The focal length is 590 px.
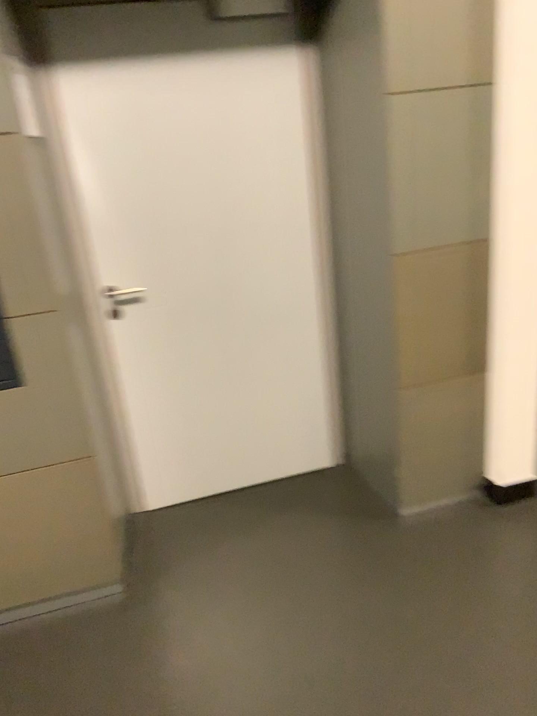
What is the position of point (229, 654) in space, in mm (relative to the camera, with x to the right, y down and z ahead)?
(-118, 945, 1845)

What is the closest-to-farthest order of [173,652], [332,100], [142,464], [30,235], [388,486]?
1. [173,652]
2. [30,235]
3. [332,100]
4. [388,486]
5. [142,464]

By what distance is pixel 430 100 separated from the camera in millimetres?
1927

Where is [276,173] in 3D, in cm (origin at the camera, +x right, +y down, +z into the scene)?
(4, -69, 232)

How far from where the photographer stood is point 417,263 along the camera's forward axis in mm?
2094

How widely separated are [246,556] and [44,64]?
1.90 m

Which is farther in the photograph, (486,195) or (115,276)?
(115,276)

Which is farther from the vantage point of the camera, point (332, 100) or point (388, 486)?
point (388, 486)

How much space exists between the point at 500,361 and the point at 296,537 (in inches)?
40.8

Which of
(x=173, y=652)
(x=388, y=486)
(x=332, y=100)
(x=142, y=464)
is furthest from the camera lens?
(x=142, y=464)

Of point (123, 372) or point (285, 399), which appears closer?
point (123, 372)

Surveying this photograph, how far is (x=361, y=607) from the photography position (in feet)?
6.50

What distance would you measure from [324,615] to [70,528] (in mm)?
916

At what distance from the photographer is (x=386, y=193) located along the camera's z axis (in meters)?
2.10

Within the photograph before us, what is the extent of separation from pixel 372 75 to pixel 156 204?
0.91 meters

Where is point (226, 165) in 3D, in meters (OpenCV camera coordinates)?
(-0.16, -0.71, 2.29)

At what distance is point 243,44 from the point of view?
216cm

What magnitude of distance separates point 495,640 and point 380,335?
1.05 m

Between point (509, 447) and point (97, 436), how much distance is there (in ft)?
4.93

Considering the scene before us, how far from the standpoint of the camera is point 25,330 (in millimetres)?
1857

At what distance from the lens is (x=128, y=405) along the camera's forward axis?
2.51 m

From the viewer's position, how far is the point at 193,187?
229 cm

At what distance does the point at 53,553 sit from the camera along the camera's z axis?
2.07 meters
